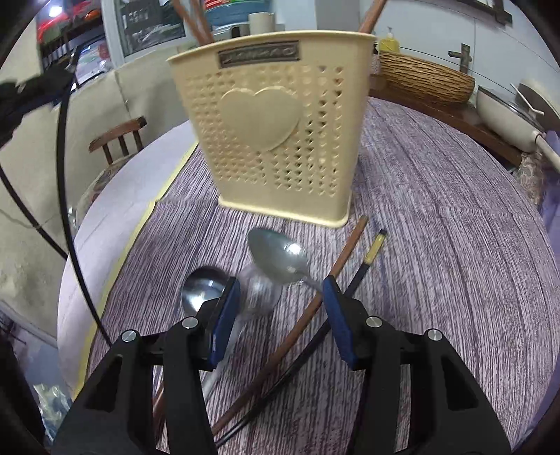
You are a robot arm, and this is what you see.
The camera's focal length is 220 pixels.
**Point (108,177) vs point (111,154): is the first one farther from the camera?**
No.

**How far off is point (345,66) from whoever took this picture?**
8.6 cm.

**Given point (385,70) and point (235,298), return the one farther from the camera.**
Point (385,70).

**Need the closer of point (216,199) and point (370,292) to the camera.**
Point (370,292).

